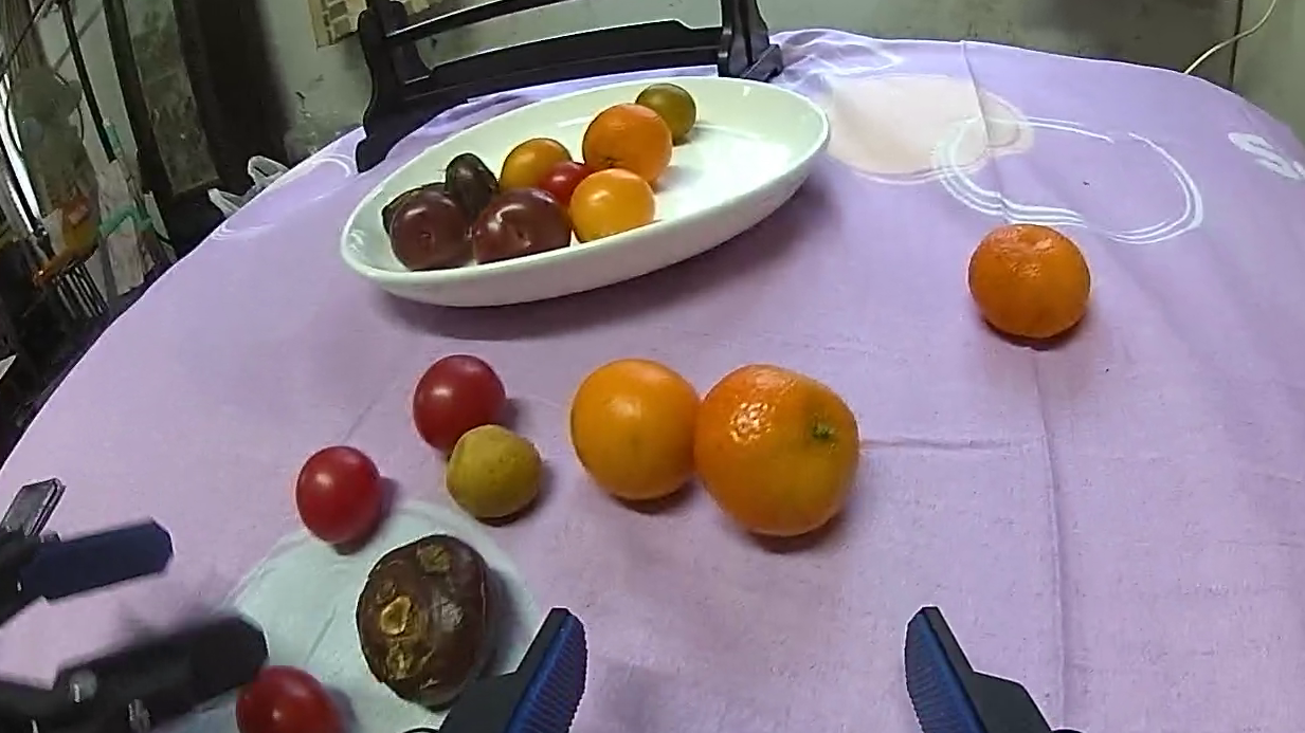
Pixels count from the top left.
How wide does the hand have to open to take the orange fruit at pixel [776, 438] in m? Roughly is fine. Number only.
0.04

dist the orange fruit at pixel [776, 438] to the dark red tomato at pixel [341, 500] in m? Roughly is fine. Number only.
0.13

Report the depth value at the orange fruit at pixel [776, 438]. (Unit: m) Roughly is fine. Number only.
0.15

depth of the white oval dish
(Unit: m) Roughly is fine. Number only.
0.33

